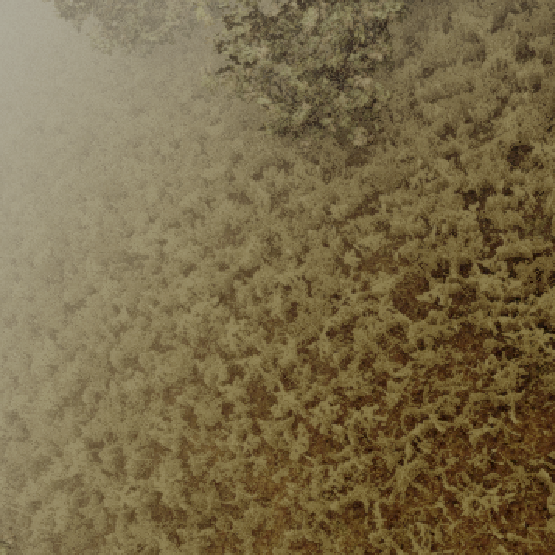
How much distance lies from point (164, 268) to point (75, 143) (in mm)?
6751

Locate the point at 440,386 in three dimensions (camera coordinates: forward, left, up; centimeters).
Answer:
(772, -239, -166)

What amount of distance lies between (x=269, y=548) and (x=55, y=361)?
6.59m

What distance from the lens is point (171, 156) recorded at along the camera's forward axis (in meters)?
13.2

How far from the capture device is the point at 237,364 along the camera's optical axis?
9.27 m

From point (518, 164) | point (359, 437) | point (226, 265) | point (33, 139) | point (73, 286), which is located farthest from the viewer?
point (33, 139)

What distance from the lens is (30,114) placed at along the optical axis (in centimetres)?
1859

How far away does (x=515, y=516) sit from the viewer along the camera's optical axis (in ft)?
21.3

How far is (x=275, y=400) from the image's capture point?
860 centimetres

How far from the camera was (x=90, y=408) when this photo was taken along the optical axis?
1010cm

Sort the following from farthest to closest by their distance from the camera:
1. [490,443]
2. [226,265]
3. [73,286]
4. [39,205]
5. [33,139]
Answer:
[33,139] → [39,205] → [73,286] → [226,265] → [490,443]

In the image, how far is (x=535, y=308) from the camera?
7324mm

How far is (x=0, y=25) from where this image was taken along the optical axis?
24.1 metres

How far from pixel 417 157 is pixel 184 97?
280 inches

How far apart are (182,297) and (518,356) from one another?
5.85 m

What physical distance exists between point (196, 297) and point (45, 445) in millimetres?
4431

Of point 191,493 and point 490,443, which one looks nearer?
point 490,443

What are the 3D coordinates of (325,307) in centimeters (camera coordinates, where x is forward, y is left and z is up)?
(885, -79, -55)

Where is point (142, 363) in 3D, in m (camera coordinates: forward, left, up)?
(9.84, 2.80, -1.78)

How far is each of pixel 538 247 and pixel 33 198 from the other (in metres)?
13.4

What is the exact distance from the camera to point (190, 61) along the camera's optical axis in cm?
1488

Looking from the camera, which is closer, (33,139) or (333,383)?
(333,383)

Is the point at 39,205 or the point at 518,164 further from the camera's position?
the point at 39,205
